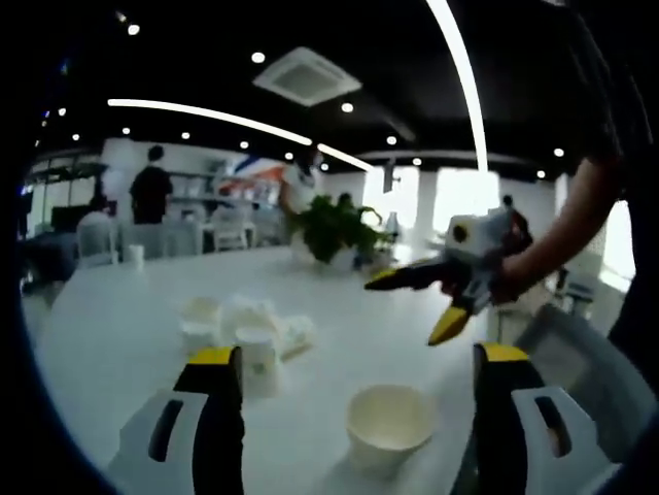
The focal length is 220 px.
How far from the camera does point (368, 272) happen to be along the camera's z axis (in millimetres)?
864

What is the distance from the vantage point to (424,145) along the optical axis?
441.6cm

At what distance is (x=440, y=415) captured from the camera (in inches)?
8.21

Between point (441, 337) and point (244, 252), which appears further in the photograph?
point (244, 252)

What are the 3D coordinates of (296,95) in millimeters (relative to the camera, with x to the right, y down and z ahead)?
(-695, -1956, 2142)

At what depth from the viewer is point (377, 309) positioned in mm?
551

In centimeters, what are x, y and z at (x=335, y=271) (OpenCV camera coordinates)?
(-6.6, 7.1, 85.8)

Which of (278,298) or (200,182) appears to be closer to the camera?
(278,298)

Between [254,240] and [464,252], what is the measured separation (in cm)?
288.4

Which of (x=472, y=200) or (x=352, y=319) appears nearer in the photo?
(x=352, y=319)

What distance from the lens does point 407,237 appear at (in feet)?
18.183

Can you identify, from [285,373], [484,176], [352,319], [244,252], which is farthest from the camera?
[484,176]

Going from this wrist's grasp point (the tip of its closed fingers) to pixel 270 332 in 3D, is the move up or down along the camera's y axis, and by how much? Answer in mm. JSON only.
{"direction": "down", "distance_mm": 47}

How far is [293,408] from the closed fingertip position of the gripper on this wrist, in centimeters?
17.7

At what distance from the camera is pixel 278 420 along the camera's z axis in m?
0.189

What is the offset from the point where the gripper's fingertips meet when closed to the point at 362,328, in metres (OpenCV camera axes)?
(0.026, 0.107, 0.321)

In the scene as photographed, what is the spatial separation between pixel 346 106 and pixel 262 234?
2.141 meters

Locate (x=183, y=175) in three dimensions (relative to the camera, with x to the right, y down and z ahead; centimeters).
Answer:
(-367.2, -169.3, 352.0)

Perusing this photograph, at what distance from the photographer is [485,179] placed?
14.397ft

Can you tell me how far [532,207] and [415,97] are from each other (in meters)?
3.680

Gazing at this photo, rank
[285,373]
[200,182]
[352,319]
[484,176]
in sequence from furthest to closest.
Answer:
1. [484,176]
2. [200,182]
3. [352,319]
4. [285,373]

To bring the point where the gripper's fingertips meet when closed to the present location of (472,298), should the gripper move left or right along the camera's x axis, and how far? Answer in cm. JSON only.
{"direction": "right", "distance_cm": 13.7}

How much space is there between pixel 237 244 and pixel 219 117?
83.98 inches

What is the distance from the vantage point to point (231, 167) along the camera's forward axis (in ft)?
14.499

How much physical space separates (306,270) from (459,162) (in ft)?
17.541

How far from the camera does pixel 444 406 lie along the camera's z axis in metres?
0.222

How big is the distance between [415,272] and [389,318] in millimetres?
257
